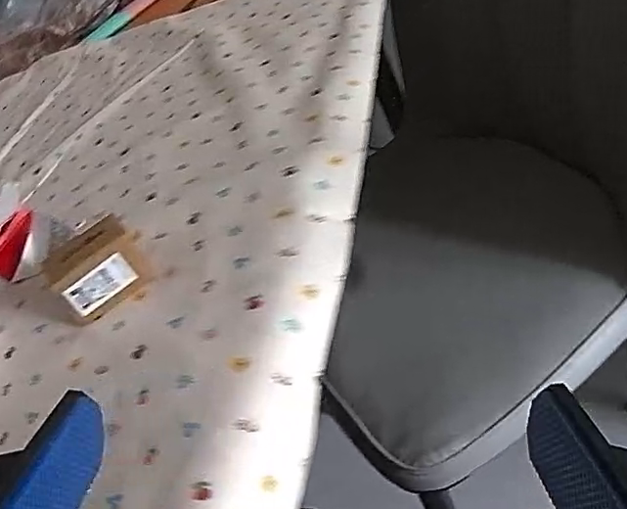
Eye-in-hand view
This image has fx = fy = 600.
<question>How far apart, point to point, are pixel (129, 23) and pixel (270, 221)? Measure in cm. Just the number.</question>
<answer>50.9</answer>
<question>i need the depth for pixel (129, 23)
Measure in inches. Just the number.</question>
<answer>26.6</answer>
